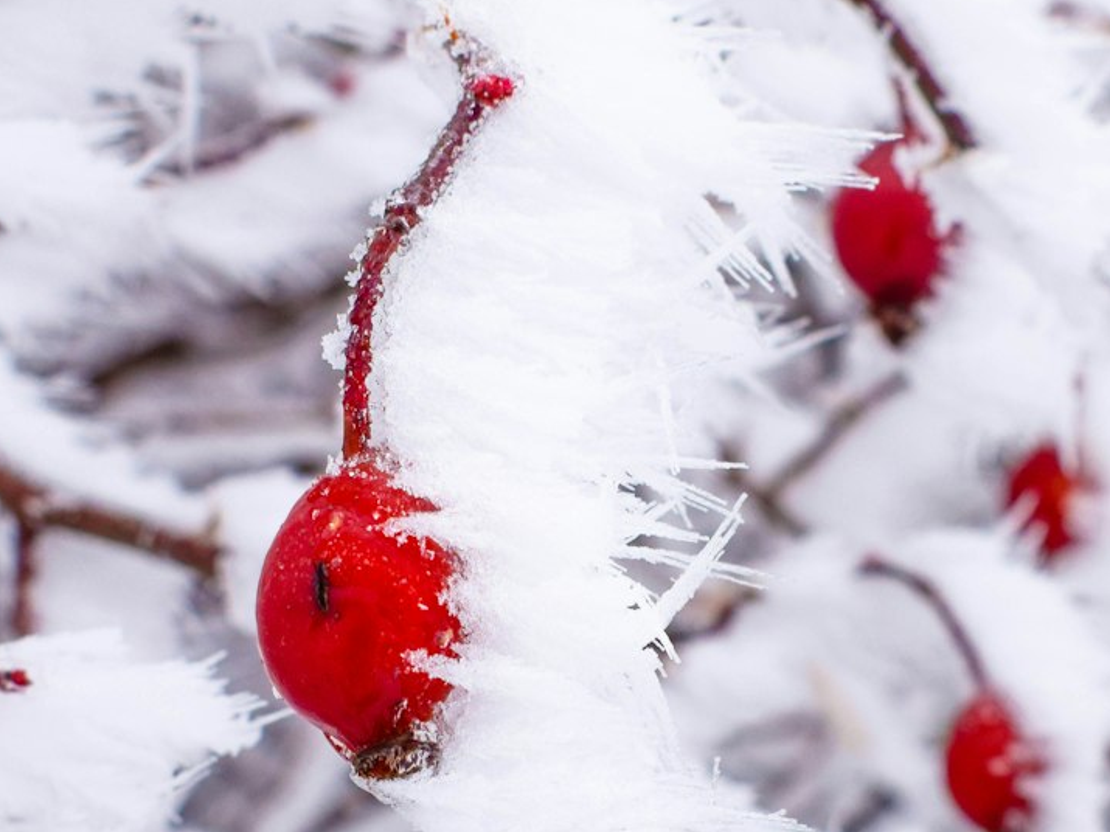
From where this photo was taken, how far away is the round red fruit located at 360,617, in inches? Roughly 4.4 in from the viewpoint.
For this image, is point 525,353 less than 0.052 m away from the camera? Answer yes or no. no
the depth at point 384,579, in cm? 11.1 cm or so.
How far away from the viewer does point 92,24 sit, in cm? I'd estimate 16.3 cm.
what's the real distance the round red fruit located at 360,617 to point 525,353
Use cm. approx 1.6 cm
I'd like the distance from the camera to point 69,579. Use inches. That's 8.5 in.
